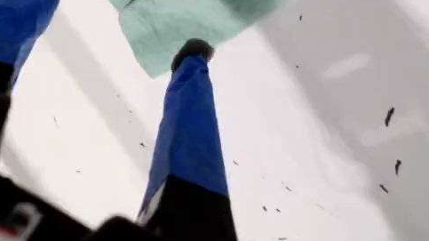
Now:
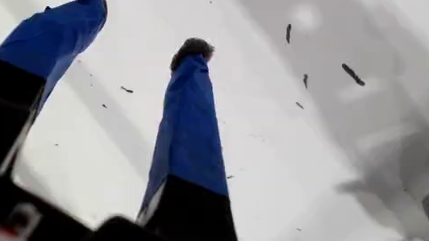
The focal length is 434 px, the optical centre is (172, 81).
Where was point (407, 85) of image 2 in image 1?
out of view
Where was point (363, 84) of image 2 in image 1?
out of view
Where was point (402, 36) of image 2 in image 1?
out of view
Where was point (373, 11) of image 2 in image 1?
out of view
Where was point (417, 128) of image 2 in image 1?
out of view
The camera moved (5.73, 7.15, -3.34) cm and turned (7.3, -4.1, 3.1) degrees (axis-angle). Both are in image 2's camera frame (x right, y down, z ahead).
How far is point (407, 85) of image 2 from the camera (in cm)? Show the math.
In image 1: out of view, so can't triangulate
Depth by eye ≈ 20.3 cm
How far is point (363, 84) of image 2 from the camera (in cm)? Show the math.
In image 1: out of view, so can't triangulate
Depth by eye ≈ 21.2 cm
